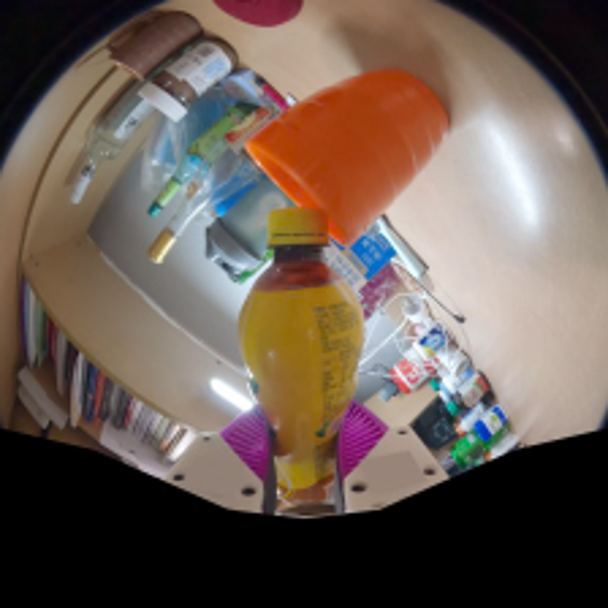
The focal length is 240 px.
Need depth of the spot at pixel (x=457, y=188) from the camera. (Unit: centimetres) 13.3 cm
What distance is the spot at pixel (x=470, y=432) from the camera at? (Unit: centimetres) 44.1 cm
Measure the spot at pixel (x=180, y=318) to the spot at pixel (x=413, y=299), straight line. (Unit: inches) 24.6 in
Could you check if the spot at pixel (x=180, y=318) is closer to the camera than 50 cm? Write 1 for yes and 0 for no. 0
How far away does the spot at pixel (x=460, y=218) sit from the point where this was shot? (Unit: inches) 6.3 in
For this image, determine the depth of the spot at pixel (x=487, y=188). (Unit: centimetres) 10.3 cm
